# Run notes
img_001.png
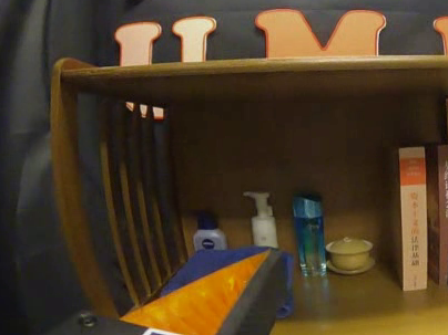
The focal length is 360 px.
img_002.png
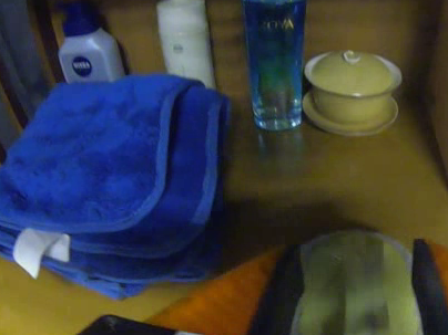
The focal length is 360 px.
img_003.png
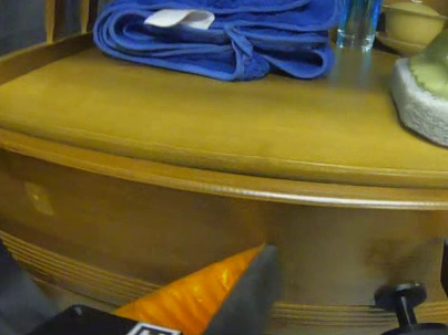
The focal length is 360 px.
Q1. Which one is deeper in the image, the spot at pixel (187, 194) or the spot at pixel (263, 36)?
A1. spot at pixel (263, 36)

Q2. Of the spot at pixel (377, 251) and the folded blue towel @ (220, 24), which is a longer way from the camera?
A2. folded blue towel @ (220, 24)

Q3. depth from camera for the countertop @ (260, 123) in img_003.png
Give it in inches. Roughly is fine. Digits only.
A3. 8

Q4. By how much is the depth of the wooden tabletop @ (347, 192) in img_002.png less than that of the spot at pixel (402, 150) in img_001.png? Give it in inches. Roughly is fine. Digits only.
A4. 9

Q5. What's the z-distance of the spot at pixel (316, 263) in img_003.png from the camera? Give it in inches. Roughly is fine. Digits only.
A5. 7

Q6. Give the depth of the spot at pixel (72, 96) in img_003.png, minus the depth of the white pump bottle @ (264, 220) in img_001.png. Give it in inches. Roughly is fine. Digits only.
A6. -20

